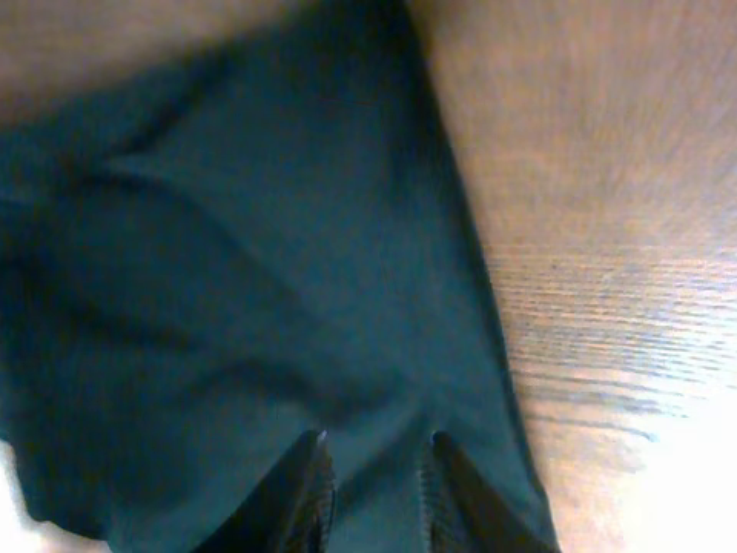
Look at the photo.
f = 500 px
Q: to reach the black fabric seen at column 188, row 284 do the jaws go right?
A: nope
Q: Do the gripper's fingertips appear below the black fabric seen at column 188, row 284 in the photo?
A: yep
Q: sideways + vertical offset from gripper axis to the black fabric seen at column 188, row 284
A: left 0.097 metres and down 0.041 metres
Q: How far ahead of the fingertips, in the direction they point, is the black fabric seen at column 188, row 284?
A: approximately 0.160 metres
